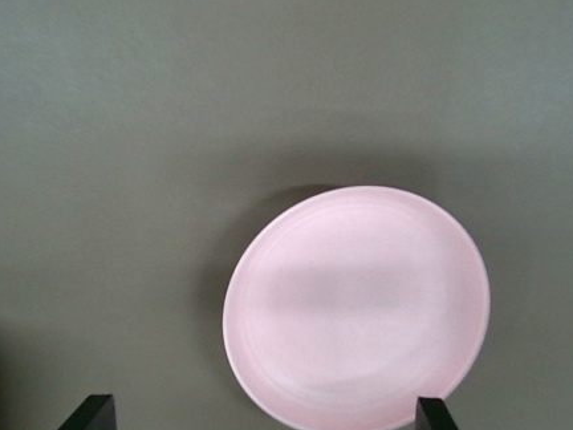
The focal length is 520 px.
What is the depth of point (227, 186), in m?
0.368
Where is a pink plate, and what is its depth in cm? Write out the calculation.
Pixel: (360, 297)
Edges: (245, 390), (465, 232)
Size in the image = √((465 − 245)² + (390 − 232)²) = 271 px
True size ≈ 20.0 cm
Depth = focal length × true size / size in the image = 520 × 20.0 / 271 = 38.4 cm
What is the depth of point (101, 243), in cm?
36.3
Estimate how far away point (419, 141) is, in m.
0.381
